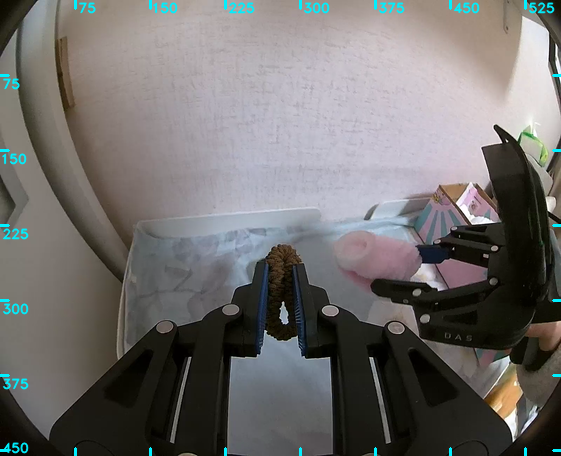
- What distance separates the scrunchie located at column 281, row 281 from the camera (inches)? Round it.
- 5 inches
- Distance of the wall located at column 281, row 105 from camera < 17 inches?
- Yes
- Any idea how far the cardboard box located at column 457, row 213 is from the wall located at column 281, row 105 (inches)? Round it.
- 12 inches
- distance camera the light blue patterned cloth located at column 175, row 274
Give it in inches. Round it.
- 10 inches
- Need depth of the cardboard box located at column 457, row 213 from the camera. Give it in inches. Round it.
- 10 inches
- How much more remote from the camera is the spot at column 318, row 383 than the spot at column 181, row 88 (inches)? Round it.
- 1 inch
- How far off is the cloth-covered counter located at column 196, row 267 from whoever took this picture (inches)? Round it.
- 11 inches
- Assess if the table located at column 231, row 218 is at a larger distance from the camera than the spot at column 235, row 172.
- Yes
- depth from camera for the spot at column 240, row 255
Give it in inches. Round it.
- 12 inches
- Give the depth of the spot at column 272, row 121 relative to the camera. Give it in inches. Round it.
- 8 inches
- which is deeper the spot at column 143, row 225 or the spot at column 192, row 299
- The spot at column 143, row 225
